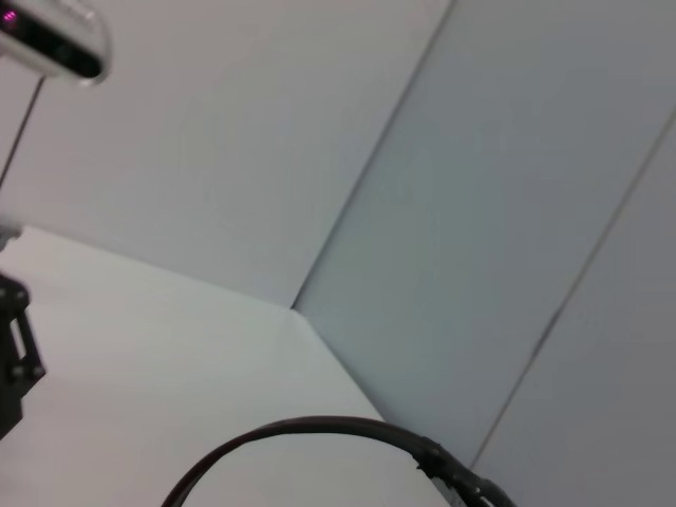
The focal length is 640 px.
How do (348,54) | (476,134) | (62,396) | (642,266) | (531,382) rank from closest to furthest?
(62,396), (642,266), (531,382), (476,134), (348,54)

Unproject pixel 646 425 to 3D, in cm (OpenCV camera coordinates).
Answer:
(22.8, 12.8, 48.8)

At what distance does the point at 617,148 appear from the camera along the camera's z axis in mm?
578

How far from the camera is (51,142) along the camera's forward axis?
28.01 inches

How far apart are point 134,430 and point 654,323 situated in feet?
1.318

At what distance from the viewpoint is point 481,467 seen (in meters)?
0.602

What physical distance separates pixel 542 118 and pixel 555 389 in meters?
0.275

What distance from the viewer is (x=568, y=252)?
58.7cm

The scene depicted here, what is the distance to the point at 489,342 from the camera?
0.632 meters

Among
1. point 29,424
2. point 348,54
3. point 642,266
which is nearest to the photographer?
point 29,424

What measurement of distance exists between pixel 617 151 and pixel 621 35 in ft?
0.396

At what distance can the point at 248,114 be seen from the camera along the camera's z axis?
78.3cm

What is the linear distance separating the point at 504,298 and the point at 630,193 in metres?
0.151

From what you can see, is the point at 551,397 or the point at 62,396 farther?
the point at 551,397

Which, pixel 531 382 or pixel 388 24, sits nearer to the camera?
pixel 531 382

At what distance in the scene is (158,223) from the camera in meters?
0.793

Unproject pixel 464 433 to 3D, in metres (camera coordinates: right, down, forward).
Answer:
(0.116, 0.174, 0.627)

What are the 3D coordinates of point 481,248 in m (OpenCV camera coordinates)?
(0.144, -0.007, 0.675)

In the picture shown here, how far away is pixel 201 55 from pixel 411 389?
1.457ft

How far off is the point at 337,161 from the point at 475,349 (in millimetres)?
340

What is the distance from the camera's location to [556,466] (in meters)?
0.540

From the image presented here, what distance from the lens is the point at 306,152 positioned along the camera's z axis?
83.6cm

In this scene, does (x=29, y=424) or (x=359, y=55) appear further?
(x=359, y=55)
